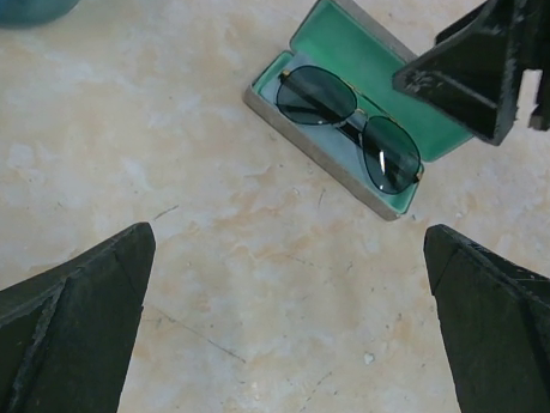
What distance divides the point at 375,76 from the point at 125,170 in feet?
0.669

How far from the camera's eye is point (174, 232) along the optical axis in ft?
0.993

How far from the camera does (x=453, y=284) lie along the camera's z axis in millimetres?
124

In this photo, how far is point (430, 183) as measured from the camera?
0.424m

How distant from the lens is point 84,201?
0.936ft

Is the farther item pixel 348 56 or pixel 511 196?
pixel 511 196

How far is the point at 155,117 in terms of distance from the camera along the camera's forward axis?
0.327m

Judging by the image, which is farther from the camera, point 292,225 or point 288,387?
point 292,225

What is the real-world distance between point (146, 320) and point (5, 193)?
10.8 cm

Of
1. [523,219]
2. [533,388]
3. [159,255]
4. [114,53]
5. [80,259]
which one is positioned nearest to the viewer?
[533,388]

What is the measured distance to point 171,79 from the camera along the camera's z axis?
346mm

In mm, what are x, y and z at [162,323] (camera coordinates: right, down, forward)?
(-66, 68, 279)

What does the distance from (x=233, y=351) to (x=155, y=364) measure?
47 mm

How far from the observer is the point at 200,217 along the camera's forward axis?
31.5cm

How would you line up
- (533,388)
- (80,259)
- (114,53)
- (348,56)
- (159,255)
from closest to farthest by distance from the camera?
(533,388), (80,259), (159,255), (114,53), (348,56)

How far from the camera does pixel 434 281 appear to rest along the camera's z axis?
5.55 inches

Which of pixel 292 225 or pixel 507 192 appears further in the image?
pixel 507 192

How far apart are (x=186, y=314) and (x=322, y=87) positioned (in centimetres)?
20.7

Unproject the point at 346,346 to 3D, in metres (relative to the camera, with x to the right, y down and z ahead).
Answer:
(0.049, 0.096, 0.325)

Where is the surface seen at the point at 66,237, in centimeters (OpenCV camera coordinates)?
(-12.0, 1.8, 27.3)

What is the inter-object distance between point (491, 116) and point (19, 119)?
27.6 centimetres

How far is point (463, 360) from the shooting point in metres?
0.119

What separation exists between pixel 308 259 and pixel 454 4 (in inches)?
16.92
